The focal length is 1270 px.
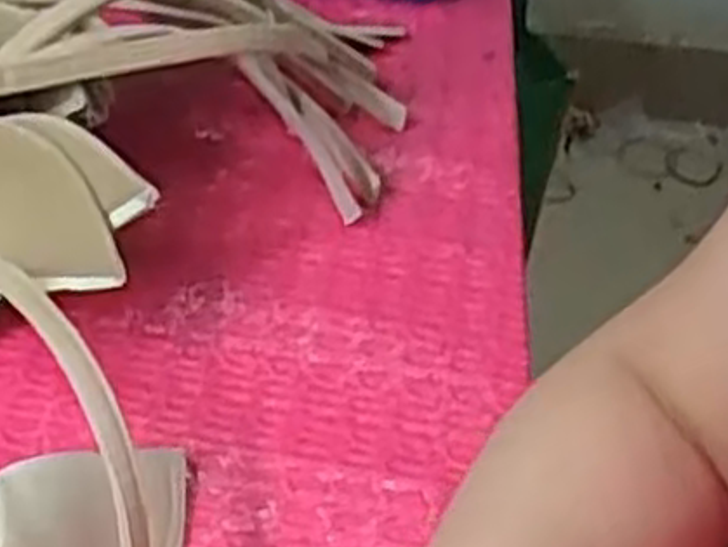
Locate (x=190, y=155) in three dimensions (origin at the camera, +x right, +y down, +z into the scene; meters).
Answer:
(-0.074, -0.050, 0.536)

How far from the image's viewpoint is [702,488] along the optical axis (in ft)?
1.149

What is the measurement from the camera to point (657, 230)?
1883 millimetres

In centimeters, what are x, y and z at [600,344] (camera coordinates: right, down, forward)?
(6.7, 2.1, 37.5)

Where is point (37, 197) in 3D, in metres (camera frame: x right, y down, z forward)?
(-0.114, -0.027, 0.436)

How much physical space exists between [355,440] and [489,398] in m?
0.053

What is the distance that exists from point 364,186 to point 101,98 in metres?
0.126

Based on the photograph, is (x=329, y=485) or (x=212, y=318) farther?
(x=212, y=318)

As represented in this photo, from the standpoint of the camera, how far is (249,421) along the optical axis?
0.432m

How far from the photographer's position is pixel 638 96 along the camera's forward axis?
196.1cm

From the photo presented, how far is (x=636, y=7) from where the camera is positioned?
177.3 cm

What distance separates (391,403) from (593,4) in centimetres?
138.1

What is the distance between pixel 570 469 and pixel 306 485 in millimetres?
101

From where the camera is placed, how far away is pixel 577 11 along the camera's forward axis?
1760 millimetres

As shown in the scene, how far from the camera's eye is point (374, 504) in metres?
0.411

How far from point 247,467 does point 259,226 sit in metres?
0.128

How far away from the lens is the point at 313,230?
51.3 cm

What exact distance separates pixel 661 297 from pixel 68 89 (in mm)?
216

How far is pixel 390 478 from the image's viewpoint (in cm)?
42.1

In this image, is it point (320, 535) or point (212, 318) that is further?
point (212, 318)
